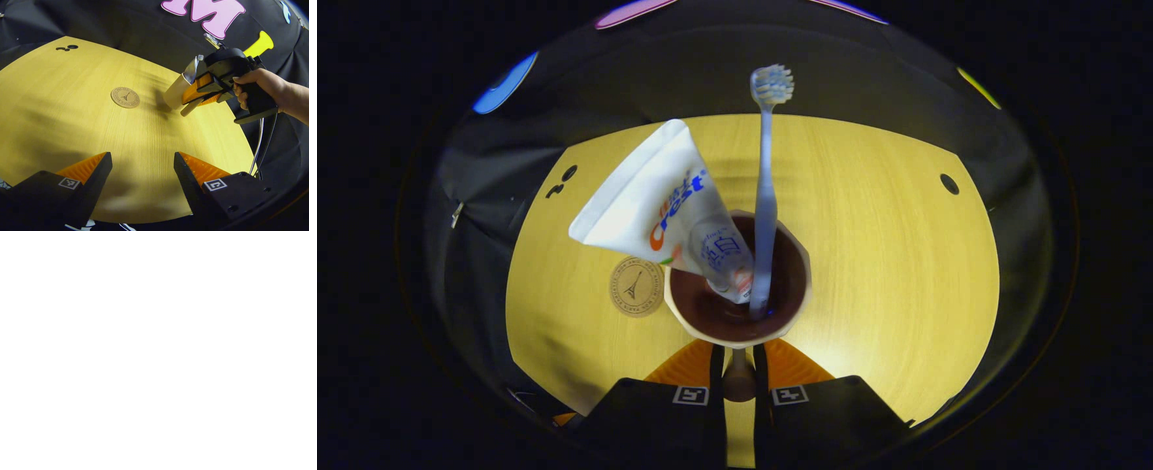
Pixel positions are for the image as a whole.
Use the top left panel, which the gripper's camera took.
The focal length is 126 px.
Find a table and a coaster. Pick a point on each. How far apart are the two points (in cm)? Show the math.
Table: pixel (50, 112), depth ≈ 23.1 cm
Coaster: pixel (126, 96), depth ≈ 38.5 cm
Offset across the image ≈ 16.6 cm
Depth offset = 38.5 - 23.1 = 15.4 cm
Distance = √(offset across the image² + depth offset²) = √(16.6² + 15.4²) = 22.6 cm
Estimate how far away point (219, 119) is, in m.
0.531
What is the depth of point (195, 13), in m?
0.404
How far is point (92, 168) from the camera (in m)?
0.100
